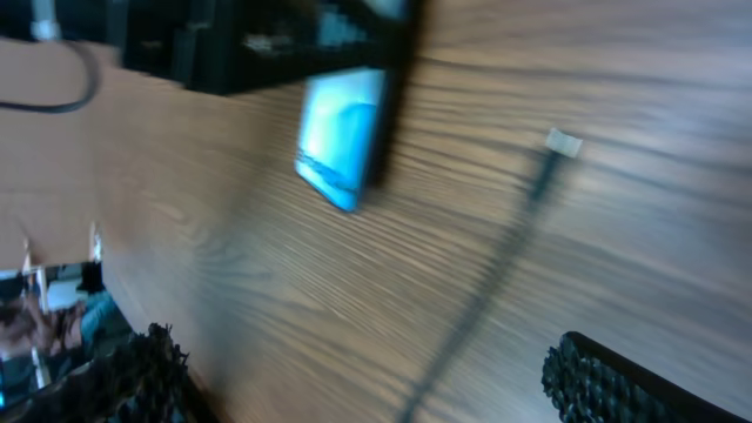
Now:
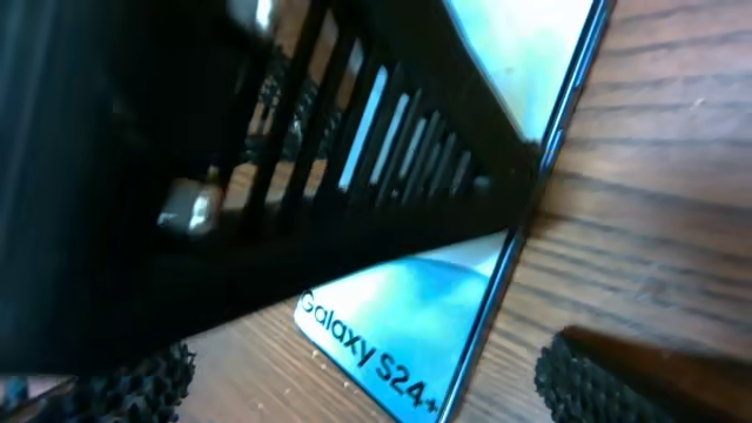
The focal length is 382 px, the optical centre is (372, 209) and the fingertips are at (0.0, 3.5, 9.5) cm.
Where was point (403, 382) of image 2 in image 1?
[339, 183]
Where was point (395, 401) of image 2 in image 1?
[336, 194]
